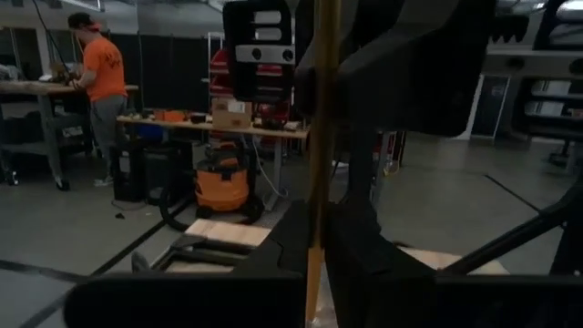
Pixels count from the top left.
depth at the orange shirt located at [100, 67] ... 100 in
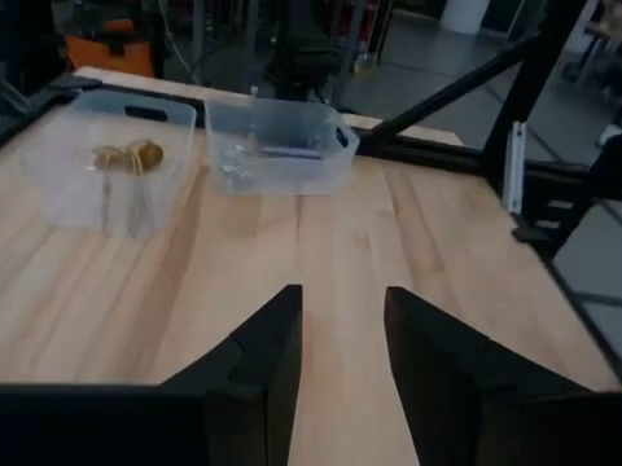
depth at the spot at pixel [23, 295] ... 14 in
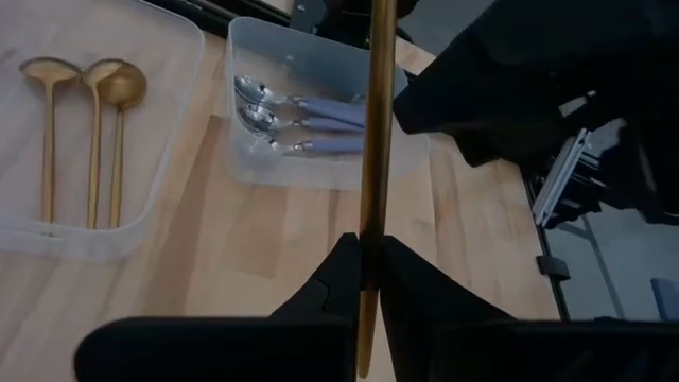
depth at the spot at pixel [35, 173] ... 10 in
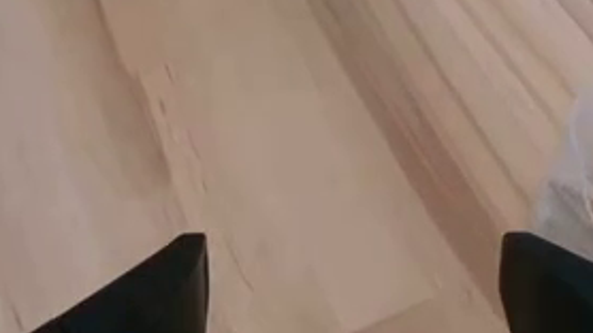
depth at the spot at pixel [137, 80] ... 15 in
